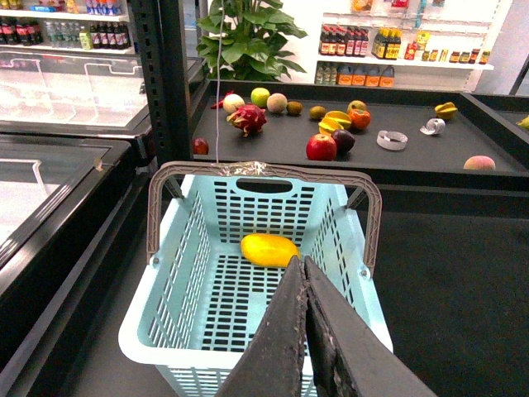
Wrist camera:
relative to the camera, is the handle at (254, 169) farther or closer than the basket at (201, 299)? closer
If someone slid the handle at (254, 169) over to the smooth oval yellow-orange mango at (265, 250), would it travel up or down in the frame? down
Would you say the smooth oval yellow-orange mango at (265, 250) is narrower than 88 mm? yes
With the basket at (201, 299) as the fixed target, is the handle at (254, 169) moved down or up in the image? down
Along the camera's depth axis, is the handle at (254, 169) closer or farther than the smooth oval yellow-orange mango at (265, 250)? closer
